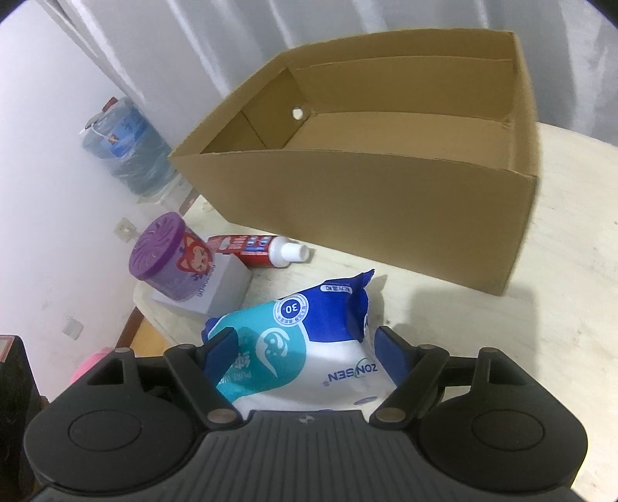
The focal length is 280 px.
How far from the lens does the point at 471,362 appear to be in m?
0.077

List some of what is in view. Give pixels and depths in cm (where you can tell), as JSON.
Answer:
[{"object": "wipes", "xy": [301, 348], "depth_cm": 11.5}, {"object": "table", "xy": [560, 309]}, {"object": "box", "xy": [367, 201], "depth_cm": 15.3}]

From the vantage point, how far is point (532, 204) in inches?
3.49

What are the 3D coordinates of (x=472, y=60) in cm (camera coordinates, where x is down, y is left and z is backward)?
(-19.6, -16.3, -19.0)

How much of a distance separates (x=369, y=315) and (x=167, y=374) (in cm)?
15.3

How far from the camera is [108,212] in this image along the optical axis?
0.967m

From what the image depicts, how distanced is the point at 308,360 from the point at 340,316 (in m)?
0.023

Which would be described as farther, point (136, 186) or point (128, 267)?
point (128, 267)

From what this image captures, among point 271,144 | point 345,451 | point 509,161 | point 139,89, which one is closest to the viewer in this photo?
point 345,451

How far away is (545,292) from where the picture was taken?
0.145m

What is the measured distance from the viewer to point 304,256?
0.787 ft

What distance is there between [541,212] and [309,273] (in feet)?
0.691

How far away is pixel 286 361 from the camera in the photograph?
4.56 inches

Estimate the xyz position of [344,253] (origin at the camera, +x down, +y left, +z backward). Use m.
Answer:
(-0.005, -0.032, -0.237)

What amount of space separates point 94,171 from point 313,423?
1.219 metres

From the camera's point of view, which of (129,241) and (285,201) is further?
(129,241)

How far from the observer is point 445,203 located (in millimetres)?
120

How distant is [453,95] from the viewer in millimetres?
238
